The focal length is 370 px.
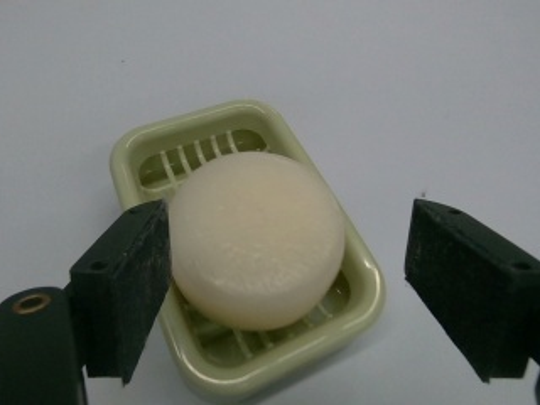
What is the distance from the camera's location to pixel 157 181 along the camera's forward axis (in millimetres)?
185

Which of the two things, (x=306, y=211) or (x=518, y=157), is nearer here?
(x=306, y=211)

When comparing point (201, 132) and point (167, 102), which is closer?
point (201, 132)

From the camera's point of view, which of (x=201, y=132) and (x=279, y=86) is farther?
(x=279, y=86)

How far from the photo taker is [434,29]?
28.7 cm

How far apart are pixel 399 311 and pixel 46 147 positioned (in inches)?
7.94

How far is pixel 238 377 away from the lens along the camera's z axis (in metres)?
0.122

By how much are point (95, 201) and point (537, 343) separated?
0.180m

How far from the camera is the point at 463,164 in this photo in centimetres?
22.1

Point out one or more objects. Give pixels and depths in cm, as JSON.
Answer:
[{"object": "light green slatted soap dish", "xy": [145, 152], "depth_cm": 17.1}]

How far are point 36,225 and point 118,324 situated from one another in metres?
0.136

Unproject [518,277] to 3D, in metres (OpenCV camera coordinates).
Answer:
(0.045, 0.014, 0.069)

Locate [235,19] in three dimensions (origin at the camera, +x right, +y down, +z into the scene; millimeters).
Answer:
(-26, -136, 270)

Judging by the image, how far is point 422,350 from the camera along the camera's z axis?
0.536 feet

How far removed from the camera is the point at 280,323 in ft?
0.412

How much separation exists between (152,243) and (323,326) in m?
0.077

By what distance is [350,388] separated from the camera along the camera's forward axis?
0.152 meters

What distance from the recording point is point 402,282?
7.03 inches
